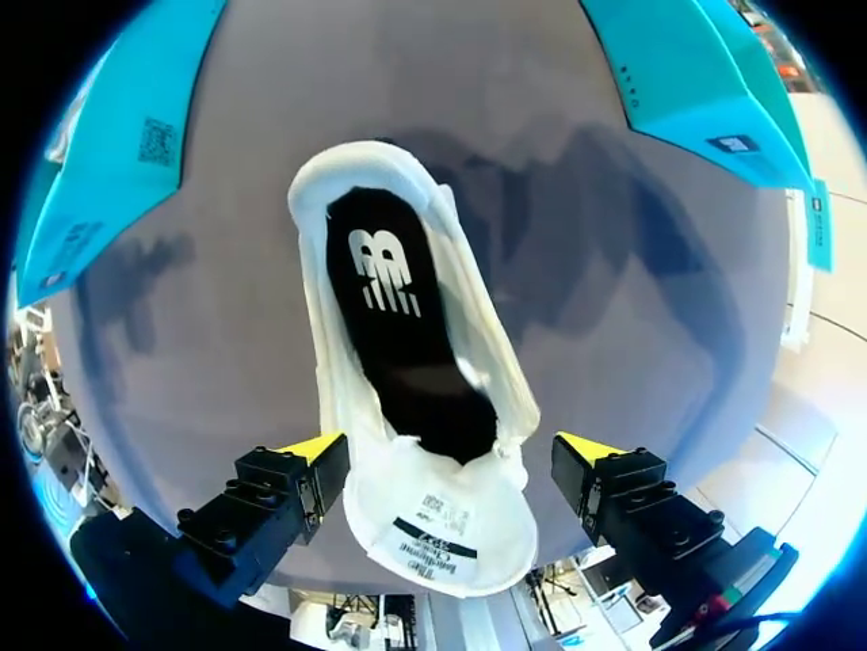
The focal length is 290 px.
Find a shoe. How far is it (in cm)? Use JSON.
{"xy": [411, 345], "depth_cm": 17.2}
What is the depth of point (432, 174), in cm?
17.4
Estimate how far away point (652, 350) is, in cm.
25.1
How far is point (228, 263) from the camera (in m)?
0.167
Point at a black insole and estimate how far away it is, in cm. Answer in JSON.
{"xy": [381, 263], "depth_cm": 15.1}
